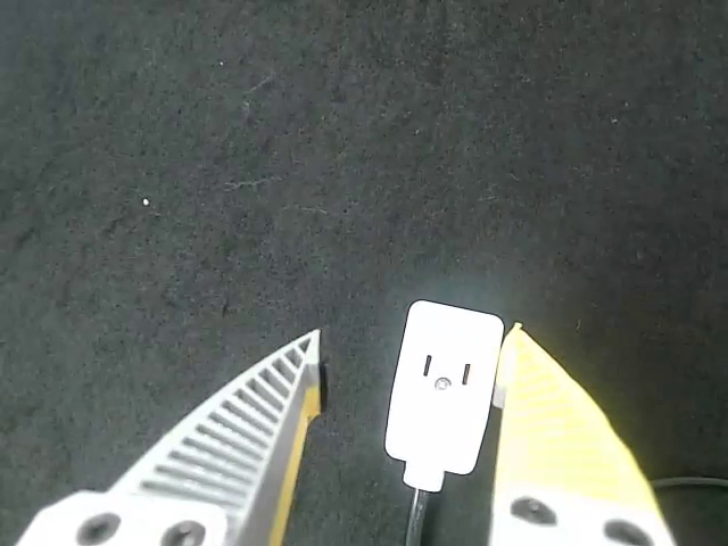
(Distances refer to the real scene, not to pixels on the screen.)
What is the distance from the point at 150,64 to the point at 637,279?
18.7 cm

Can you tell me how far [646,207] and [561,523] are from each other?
0.140 m

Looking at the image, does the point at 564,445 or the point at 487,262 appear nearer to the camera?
the point at 564,445

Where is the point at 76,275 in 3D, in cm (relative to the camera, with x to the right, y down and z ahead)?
(-9.7, 0.3, 18.3)

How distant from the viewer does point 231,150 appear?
0.185m

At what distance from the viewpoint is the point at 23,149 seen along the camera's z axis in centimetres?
18.9

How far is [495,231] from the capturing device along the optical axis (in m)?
0.179

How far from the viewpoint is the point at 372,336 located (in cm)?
17.7

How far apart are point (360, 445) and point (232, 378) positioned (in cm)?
4.9

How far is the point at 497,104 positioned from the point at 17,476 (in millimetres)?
211

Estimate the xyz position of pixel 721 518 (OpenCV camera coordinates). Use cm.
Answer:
(12.1, 8.2, 16.7)

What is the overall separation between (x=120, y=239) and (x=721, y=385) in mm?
211

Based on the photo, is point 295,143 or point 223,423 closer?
point 223,423

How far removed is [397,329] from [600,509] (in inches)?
4.20

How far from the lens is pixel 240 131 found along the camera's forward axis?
186 millimetres

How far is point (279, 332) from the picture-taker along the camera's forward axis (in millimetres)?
178

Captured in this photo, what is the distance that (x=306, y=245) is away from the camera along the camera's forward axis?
181 millimetres

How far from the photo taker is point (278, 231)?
18.2cm

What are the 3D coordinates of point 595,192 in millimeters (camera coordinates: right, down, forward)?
(84, -26, 179)

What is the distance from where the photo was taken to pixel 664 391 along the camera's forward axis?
172 millimetres

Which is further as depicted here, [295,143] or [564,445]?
[295,143]
